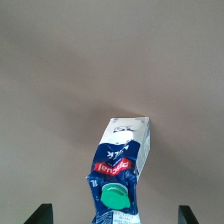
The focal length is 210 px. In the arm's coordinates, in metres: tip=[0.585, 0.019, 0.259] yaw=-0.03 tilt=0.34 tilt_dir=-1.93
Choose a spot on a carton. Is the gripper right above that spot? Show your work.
Carton: pixel (119, 176)
Spot straight below the gripper: (139, 107)
Offset right in the picture ≈ -0.012 m
Offset up in the picture ≈ -0.029 m
Picture right, in the arm's axes = (cos(yaw), sin(yaw)) = (cos(-0.03), sin(-0.03)) = (1.000, -0.030)
Picture up, in the arm's axes = (-sin(yaw), cos(yaw)) = (0.030, 1.000)
Move = offset right × picture right + offset up × picture up = -0.012 × (1.000, -0.030) + (-0.029) × (0.030, 1.000) = (-0.013, -0.029) m
Target = tip + move = (0.585, 0.019) + (-0.013, -0.029) = (0.572, -0.010) m
Distance to move = √((-0.013)² + (-0.029)²) = 0.032 m
Lined up (within 0.02 m)? 0.032 ≥ 0.02, so no
